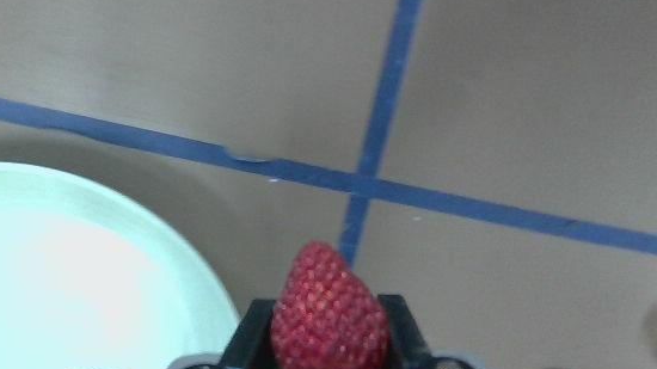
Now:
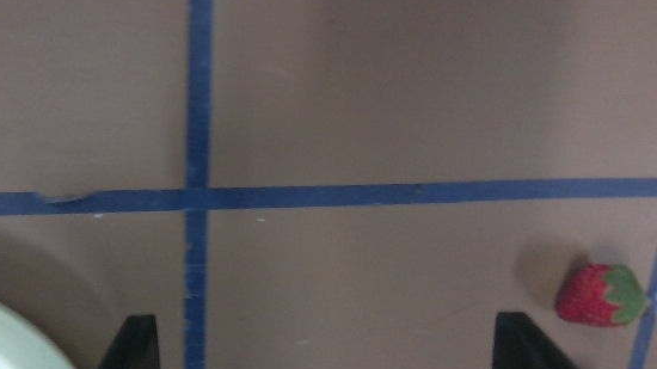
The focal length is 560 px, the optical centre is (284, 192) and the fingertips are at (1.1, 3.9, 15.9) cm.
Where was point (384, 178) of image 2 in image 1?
[541, 206]
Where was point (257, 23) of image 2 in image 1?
[456, 35]
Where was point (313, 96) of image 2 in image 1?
[493, 114]
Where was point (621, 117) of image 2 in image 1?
out of view
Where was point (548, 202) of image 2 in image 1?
out of view
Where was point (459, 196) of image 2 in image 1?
[608, 240]
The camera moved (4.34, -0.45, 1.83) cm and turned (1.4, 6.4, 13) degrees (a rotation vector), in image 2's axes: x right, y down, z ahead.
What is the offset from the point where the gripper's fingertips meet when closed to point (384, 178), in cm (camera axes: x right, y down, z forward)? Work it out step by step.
Match in image 1: (541, 206)
Lens distortion: small
Corrected for the turn = (541, 206) rotated by (-1.4, -6.4, -13) degrees = (467, 170)
Parallax in x = 467 - 384 = 83 px
Pixels from centre = 467 - 284 = 183 px
Depth = (focal length × move right - pixels from centre × move ahead) / parallax = (560 × 4.34 - 183 × 1.83) / 83 = (2430.4 - 334.89) / 83 = 2095.51 / 83 = 25.2 cm
Right of the camera = (x - centre x) × depth / focal length = (384 - 284) × 25.2 / 560 = 4.5 cm
Down from the camera = (y - centre y) × depth / focal length = (178 - 192) × 25.2 / 560 = -0.6 cm
Offset = (right, down, depth) - fingertips = (4.5, -0.6, 25.2) - (1.1, 3.9, 15.9) = (3.4, -4.5, 9.3) cm
Would closing now pinch that exact spot? no
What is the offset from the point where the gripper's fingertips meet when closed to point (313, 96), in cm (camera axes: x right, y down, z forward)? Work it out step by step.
Match in image 1: (493, 114)
Lens distortion: small
Corrected for the turn = (493, 114) rotated by (-1.4, -6.4, -13) degrees = (404, 94)
Parallax in x = 404 - 313 = 91 px
Pixels from centre = 404 - 284 = 120 px
Depth = (focal length × move right - pixels from centre × move ahead) / parallax = (560 × 4.34 - 120 × 1.83) / 91 = (2430.4 - 219.6) / 91 = 2210.8 / 91 = 24.3 cm
Right of the camera = (x - centre x) × depth / focal length = (313 - 284) × 24.3 / 560 = 1.3 cm
Down from the camera = (y - centre y) × depth / focal length = (96 - 192) × 24.3 / 560 = -4.2 cm
Offset = (right, down, depth) - fingertips = (1.3, -4.2, 24.3) - (1.1, 3.9, 15.9) = (0.2, -8.1, 8.4) cm
Would closing now pinch that exact spot? no
